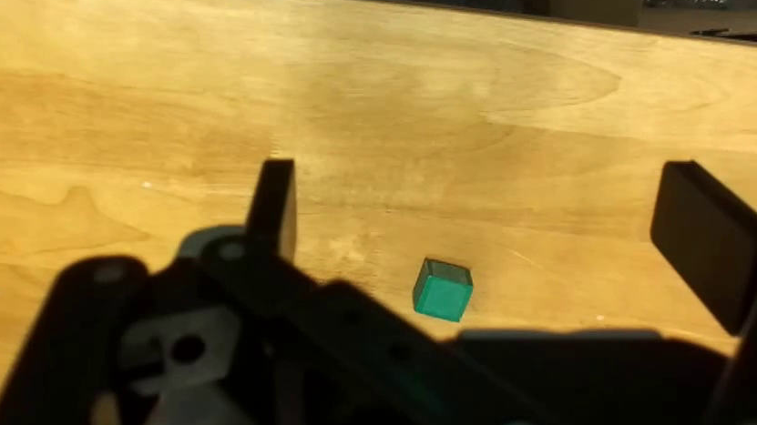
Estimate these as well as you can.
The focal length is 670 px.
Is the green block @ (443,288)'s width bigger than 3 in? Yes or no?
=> No.
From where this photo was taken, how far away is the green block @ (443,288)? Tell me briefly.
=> The green block @ (443,288) is at a depth of 477 mm.
